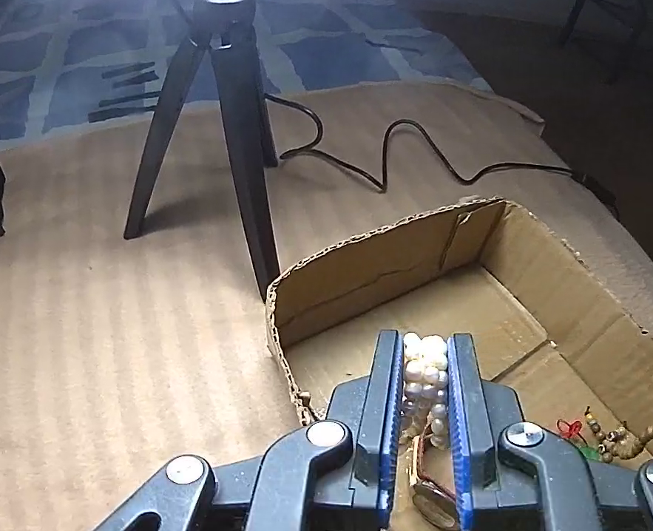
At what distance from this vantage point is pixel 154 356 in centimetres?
24.9

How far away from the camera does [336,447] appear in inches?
3.16

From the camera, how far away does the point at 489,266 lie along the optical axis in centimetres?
29.6

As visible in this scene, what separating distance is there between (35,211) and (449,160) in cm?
35.3

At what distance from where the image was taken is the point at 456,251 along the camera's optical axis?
28.3 centimetres

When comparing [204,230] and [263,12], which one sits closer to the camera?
[204,230]

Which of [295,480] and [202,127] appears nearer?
[295,480]

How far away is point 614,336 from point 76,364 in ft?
1.037

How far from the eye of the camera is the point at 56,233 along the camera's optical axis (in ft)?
0.964

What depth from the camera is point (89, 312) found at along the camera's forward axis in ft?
0.855

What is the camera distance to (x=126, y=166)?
34.1cm

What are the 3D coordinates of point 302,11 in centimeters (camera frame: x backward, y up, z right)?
(-60.8, 37.5, -5.0)

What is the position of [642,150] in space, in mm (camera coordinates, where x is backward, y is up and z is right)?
(-1077, 335, 919)

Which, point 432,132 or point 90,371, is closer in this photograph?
point 90,371

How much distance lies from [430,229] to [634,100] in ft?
5.141

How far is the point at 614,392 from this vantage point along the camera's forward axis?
23.1 cm

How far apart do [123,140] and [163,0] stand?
0.408 meters

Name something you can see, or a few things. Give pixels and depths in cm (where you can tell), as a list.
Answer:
- tan ribbed bed cover (50,355): 23.8 cm
- watch (430,503): 18.9 cm
- black tripod (244,121): 22.5 cm
- pearl bracelet (423,376)
